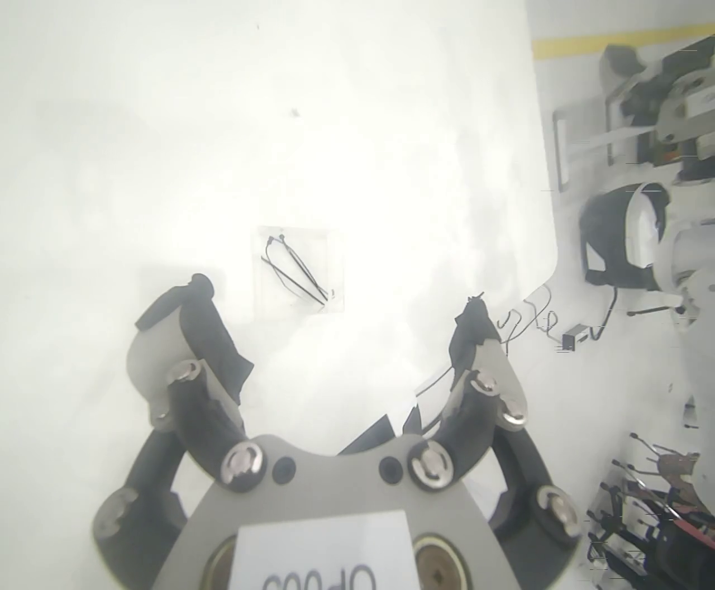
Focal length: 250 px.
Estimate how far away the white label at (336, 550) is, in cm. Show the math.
Actual size ≈ 3.3 cm
Opposite edges: (236, 550), (412, 550)
Apparent size = 412 - 236 = 176 px
Distance = focal length * actual size / apparent size = 250 * 3.3 / 176 = 4.7 cm
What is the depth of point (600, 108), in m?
1.73
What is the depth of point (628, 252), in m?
1.60
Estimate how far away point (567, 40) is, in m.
1.51
